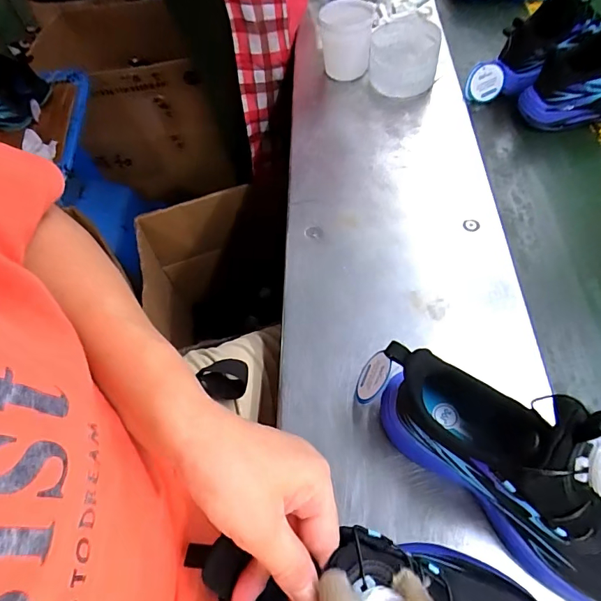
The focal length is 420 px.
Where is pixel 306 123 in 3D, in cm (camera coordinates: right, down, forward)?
(0.8, -23.9, 56.8)

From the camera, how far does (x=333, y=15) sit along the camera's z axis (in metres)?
0.58

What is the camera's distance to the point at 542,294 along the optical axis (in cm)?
43.8

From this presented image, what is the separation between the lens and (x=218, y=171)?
4.196ft

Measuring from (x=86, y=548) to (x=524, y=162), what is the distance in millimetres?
600

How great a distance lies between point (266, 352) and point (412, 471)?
196mm

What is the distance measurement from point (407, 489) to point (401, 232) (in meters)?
0.27

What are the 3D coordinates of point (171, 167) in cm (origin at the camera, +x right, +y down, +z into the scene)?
(-39.8, -41.1, 129.3)

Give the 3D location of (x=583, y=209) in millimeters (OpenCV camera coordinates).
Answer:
(333, -108, 495)

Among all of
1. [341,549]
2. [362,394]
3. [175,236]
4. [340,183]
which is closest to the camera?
[341,549]

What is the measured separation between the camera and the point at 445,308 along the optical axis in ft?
1.36

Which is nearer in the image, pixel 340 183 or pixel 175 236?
pixel 340 183

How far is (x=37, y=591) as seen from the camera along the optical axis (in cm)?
14.6

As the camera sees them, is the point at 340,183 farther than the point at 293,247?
Yes

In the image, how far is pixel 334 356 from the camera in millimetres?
399

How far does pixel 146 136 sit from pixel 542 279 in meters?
1.15

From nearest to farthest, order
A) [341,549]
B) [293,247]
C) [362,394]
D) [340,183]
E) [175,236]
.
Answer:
[341,549], [362,394], [293,247], [340,183], [175,236]

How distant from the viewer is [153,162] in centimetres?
128.8

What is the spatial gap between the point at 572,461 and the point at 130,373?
24.2cm

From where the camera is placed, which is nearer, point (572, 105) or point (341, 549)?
point (341, 549)

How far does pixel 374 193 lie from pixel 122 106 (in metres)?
0.96

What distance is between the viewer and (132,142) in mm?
1245

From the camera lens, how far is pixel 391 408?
34.4 cm
